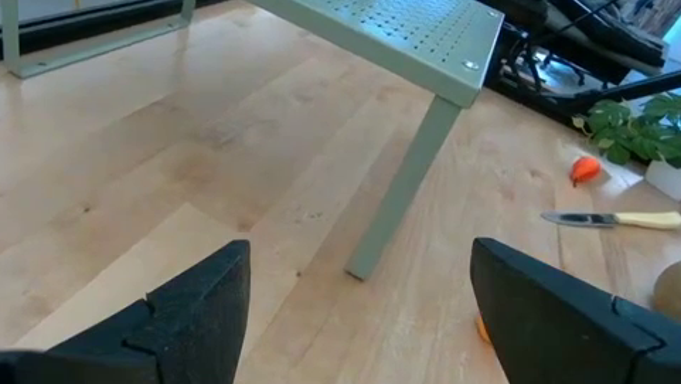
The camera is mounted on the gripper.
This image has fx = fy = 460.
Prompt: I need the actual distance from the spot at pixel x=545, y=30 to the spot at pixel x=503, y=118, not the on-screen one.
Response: 51.1 cm

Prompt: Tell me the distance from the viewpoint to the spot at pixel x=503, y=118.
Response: 64.2 cm

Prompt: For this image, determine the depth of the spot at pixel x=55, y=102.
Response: 33.6 cm

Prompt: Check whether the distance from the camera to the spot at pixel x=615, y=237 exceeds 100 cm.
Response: No

